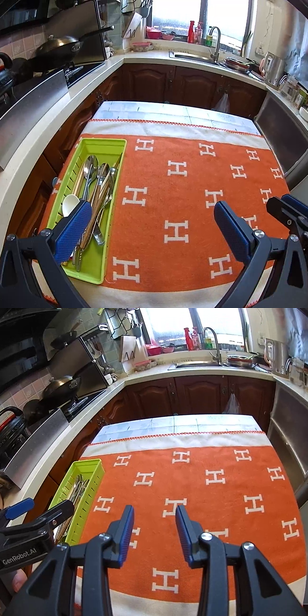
Q: How far does the camera sit from the lime-green slotted tray near (91, 275)? (in centimeters) Answer in JSON.
A: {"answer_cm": 17.1}
Q: Depth of the orange H-patterned cloth near (187, 189) from the viewer? (in centimeters) Answer in JSON.
A: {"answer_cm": 30.7}
Q: Looking at this photo, what's the depth of the white ceramic spoon near (69, 206)? (in centimeters) Answer in JSON.
A: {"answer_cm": 23.8}
Q: Camera-to-white countertop near (33, 133) range? (in centimeters) Answer in JSON.
A: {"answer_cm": 26.9}
Q: How far does the sink near (199, 57) lie from the point of view of this shot? (in centimeters) Answer in JSON.
A: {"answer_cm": 110.9}
Q: does the camera sit more than 40 centimetres from pixel (194, 241)
Answer in JSON.
A: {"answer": false}
Q: If you stretched a string from the white countertop near (33, 133) straight to the orange H-patterned cloth near (187, 189), how long would it be? (in centimeters) Answer in JSON.
A: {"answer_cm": 39.8}
Q: Tell me how far into the scene pixel (222, 199) sits, measured from the camera. (in centimeters) Answer in JSON.
A: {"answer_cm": 29.4}
